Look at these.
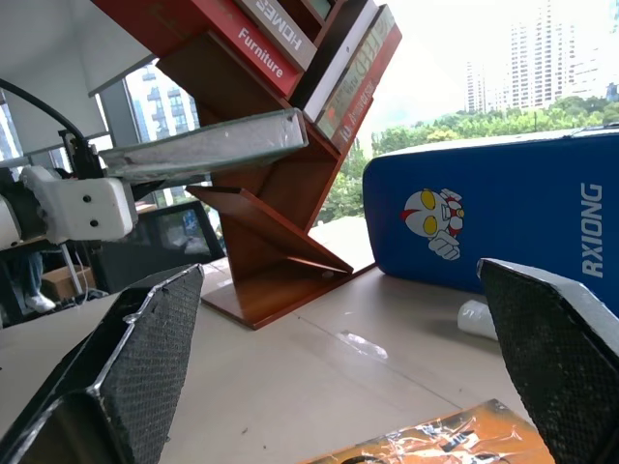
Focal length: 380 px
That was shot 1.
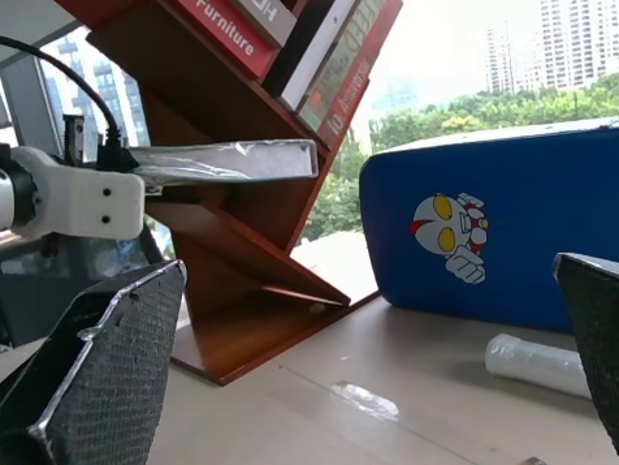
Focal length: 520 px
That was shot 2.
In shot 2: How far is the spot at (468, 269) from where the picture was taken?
443 millimetres
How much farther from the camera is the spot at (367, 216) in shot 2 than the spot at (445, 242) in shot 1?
93 millimetres
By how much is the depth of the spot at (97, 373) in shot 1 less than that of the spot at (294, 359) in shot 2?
404 millimetres
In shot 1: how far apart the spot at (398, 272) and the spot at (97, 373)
462 millimetres
